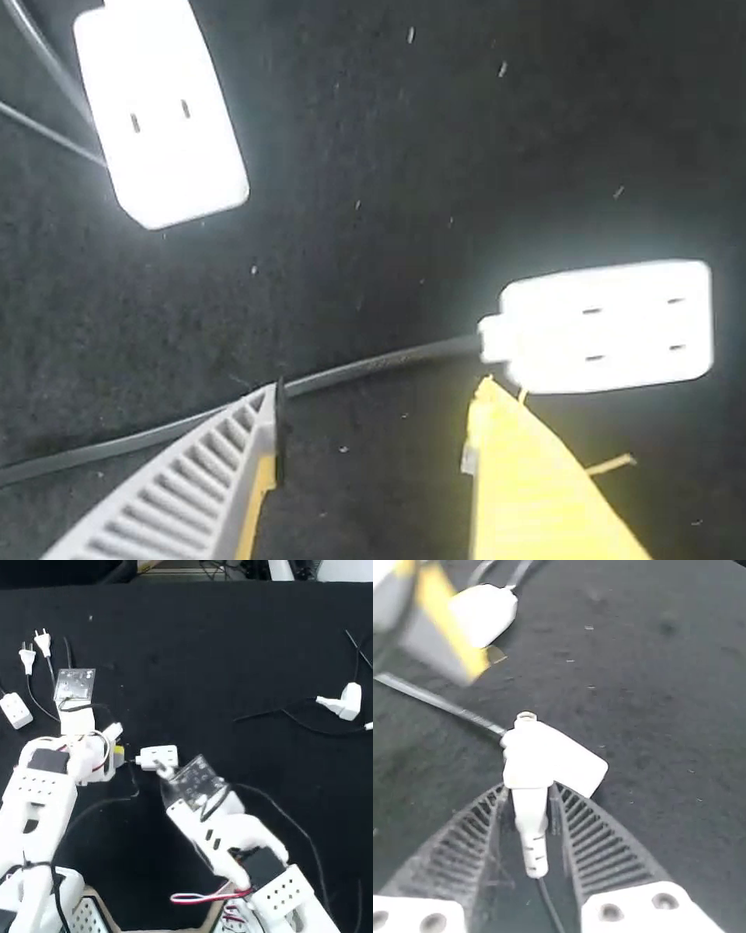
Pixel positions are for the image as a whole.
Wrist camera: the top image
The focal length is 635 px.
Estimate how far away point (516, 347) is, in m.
0.164
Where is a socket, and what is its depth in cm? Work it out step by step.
Position in the image: (610, 325)
Edges: (479, 343), (712, 317)
Apparent size = √((712 - 479)² + (343 - 317)²) = 234 px
Real size ≈ 5.9 cm
Depth = focal length × real size / apparent size = 635 × 5.9 / 234 = 16.0 cm
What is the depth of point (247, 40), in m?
0.173
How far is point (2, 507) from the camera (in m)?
0.167
